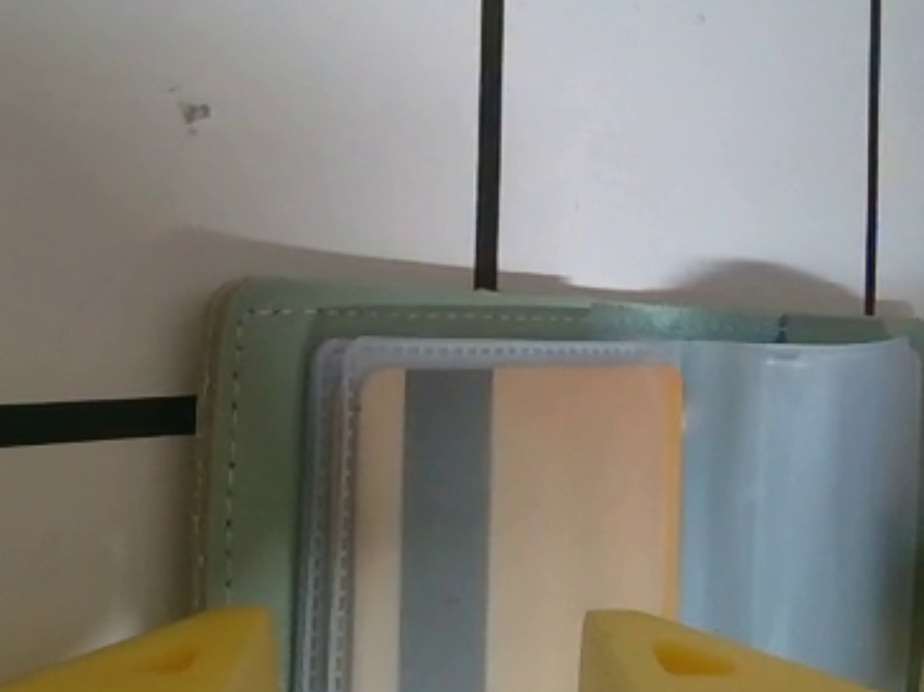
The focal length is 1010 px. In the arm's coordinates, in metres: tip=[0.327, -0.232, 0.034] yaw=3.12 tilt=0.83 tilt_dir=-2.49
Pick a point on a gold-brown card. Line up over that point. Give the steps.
Gold-brown card: at (558, 512)
Spot straight below the gripper: (336, 616)
Error right in the image ≈ 0.031 m
Error up in the image ≈ 0.007 m
Image right, in the arm's axes = (cos(yaw), sin(yaw)) = (cos(3.12), sin(3.12)) = (-1.000, 0.022)
Image up, in the arm's axes = (-sin(yaw), cos(yaw)) = (-0.022, -1.000)
Move = error right · image right + error up · image up = 0.031 · (-1.000, 0.022) + 0.007 · (-0.022, -1.000) = (-0.031, -0.006) m
Goal = tip + move = (0.327, -0.232) + (-0.031, -0.006) = (0.296, -0.238) m
Distance to move = √((-0.031)² + (-0.006)²) = 0.032 m
Lined up before moving (within 0.02 m)? 0.032 ≥ 0.02, so no
